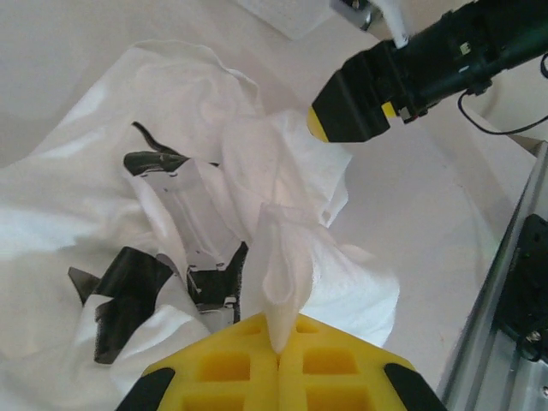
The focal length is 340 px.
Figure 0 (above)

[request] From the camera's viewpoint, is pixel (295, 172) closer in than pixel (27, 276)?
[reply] nope
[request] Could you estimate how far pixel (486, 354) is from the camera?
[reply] approx. 33.0 cm
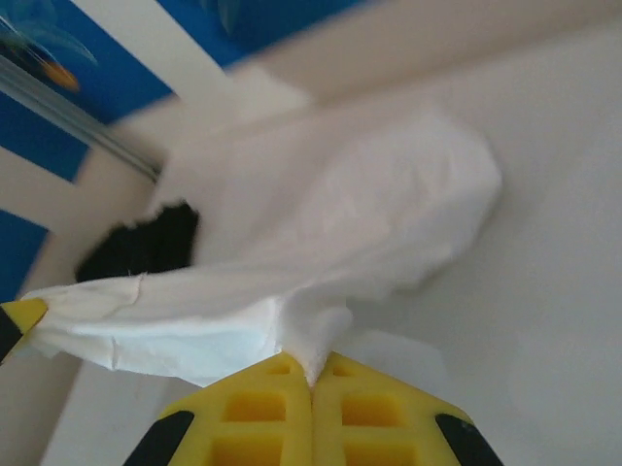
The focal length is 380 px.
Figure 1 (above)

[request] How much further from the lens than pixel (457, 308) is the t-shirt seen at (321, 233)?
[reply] approx. 14.1 cm
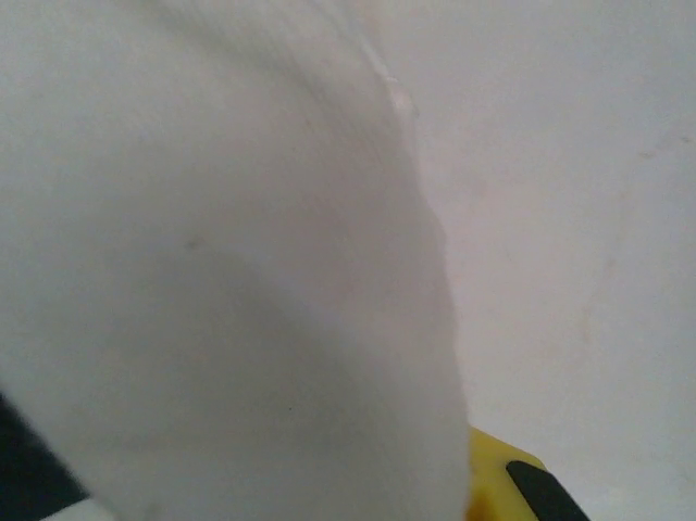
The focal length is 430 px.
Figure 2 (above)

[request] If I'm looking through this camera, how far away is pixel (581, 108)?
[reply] approx. 34.5 cm
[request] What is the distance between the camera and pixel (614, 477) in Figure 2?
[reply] approx. 30.2 cm
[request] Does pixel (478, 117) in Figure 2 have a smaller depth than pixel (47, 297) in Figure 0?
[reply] nope
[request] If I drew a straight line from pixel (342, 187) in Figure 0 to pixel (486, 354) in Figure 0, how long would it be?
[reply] approx. 22.0 cm
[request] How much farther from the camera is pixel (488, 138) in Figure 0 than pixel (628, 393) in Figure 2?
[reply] 22.7 cm
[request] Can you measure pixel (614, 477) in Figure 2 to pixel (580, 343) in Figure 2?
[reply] approx. 9.6 cm
